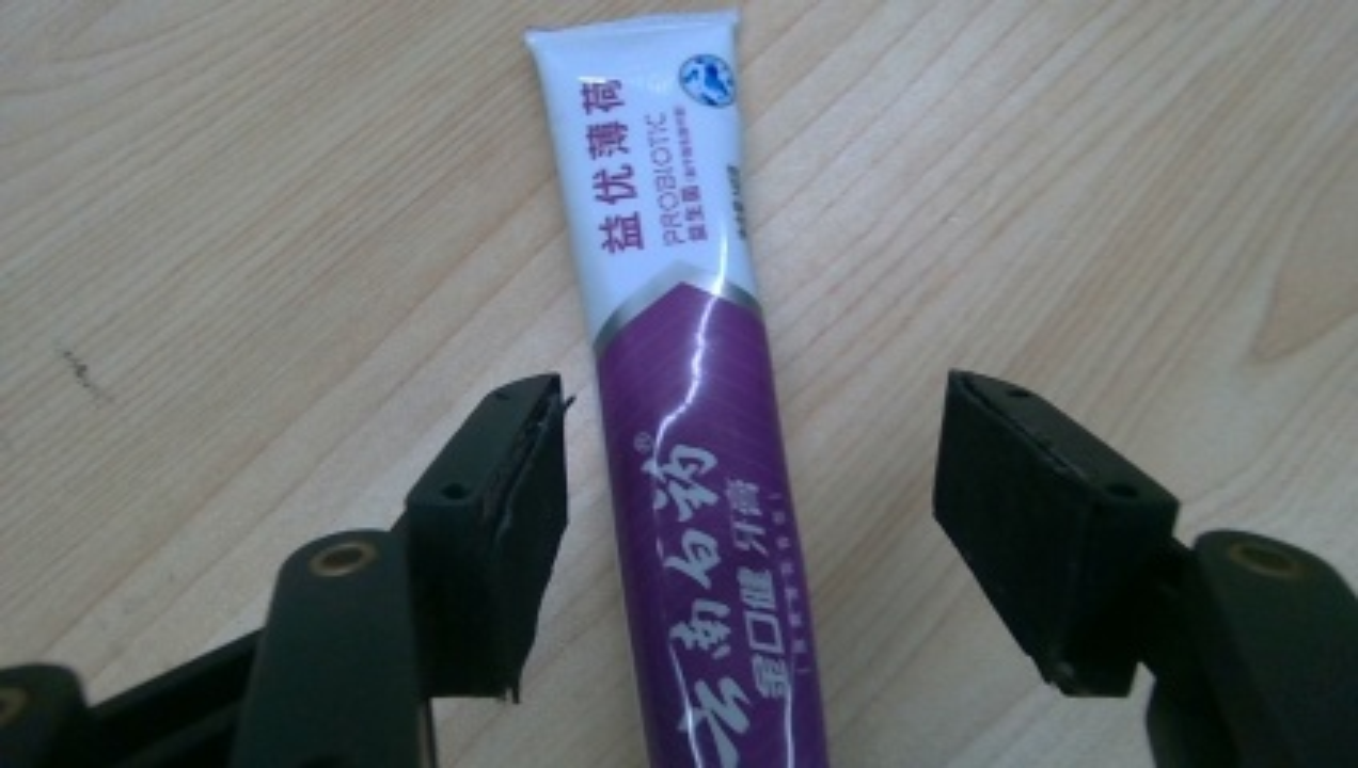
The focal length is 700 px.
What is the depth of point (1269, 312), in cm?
14.4
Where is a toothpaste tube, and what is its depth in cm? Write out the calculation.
Location: (638, 72)
Edges: (604, 406), (770, 385)
Size in the image = sqrt((770 - 604)^2 + (406 - 385)^2) = 167 px
Physical size: about 3.1 cm
Distance from the camera = focal length * physical size / size in the image = 700 * 3.1 / 167 = 13.0 cm
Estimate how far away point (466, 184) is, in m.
0.154
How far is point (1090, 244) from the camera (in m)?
0.148
